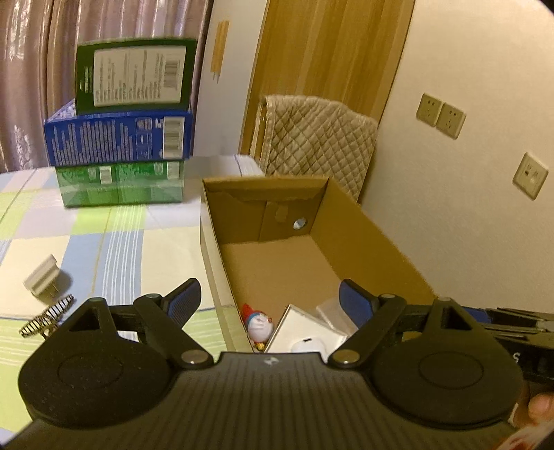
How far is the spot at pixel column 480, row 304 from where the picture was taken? 53.4 cm.
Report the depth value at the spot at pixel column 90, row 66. 27.4 cm.
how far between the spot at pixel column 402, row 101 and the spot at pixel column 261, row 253 71.8 cm.
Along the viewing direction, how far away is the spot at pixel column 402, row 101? 73.1 cm.
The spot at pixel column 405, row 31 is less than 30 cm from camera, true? No.
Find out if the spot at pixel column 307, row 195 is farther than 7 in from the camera Yes.
